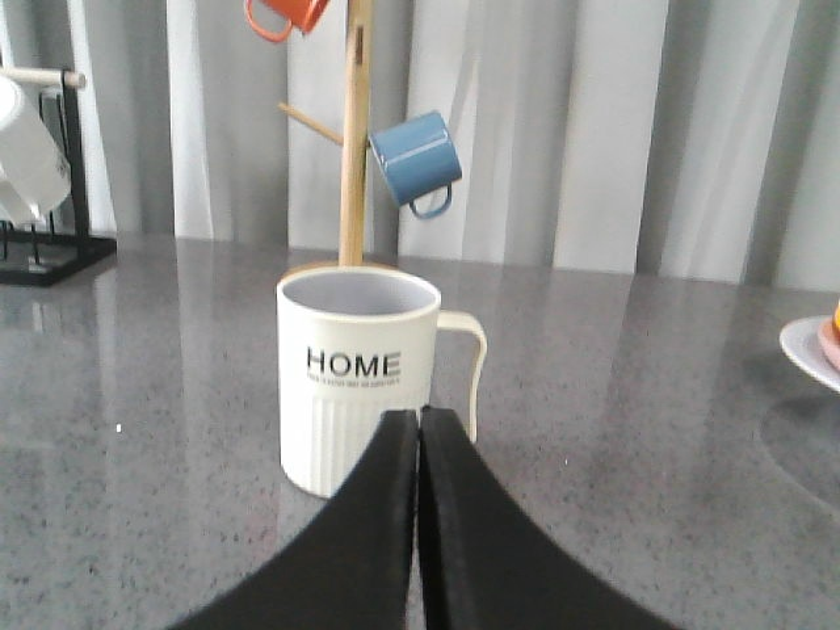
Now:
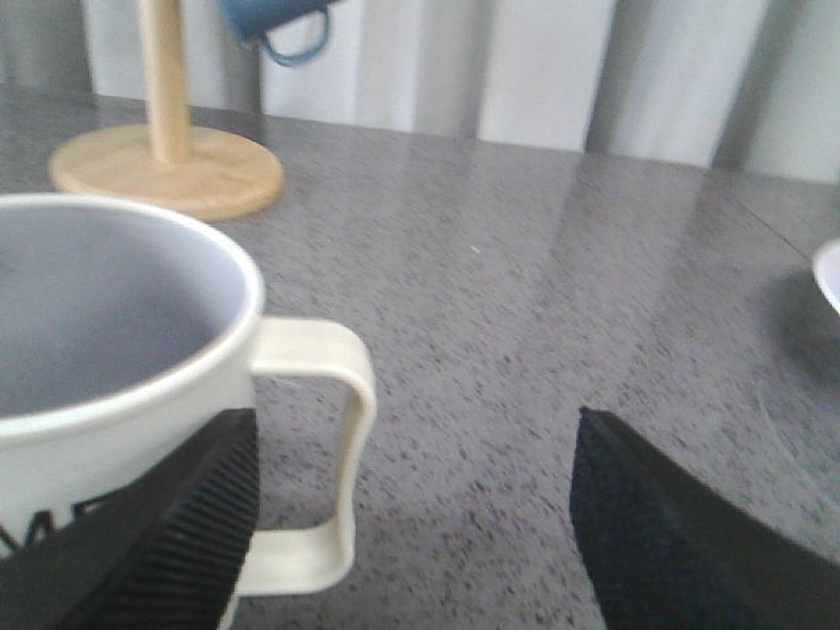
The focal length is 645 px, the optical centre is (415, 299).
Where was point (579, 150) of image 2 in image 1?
[630, 273]
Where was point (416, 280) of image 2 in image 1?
[507, 345]
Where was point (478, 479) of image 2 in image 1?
[544, 433]
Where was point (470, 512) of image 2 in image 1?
[538, 445]
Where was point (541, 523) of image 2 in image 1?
[579, 451]
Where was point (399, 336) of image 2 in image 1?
[497, 372]
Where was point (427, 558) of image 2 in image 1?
[514, 459]
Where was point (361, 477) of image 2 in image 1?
[477, 428]
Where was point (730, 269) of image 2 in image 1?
[737, 346]
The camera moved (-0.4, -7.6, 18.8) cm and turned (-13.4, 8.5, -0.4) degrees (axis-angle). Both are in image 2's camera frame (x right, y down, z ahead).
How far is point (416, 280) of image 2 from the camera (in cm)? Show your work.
Same point in image 1: (507, 345)
Lens distortion: small
Corrected for the turn = (507, 345) rotated by (13.4, -8.5, 0.4) degrees = (411, 193)
Shift in y = 193 - 280 = -87 px
Pixels from centre = 193 - 299 = -106 px
Depth = (focal length · move down - pixels from centre · move ahead) / shift = (645 · (-7.6) - (-106) · 18.8) / (-87) = (-4902 - (-1992.8)) / (-87) = -2909.2 / (-87) = 33.4 cm
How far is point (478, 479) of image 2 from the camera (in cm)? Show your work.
Same point in image 1: (544, 433)
Lens distortion: small
Corrected for the turn = (544, 433) rotated by (13.4, -8.5, 0.4) degrees = (444, 280)
Shift in y = 280 - 479 = -199 px
Pixels from centre = 280 - 299 = -19 px
Depth = (focal length · move down - pixels from centre · move ahead) / shift = (645 · (-7.6) - (-19) · 18.8) / (-199) = (-4902 - (-357.2)) / (-199) = -4544.8 / (-199) = 22.8 cm
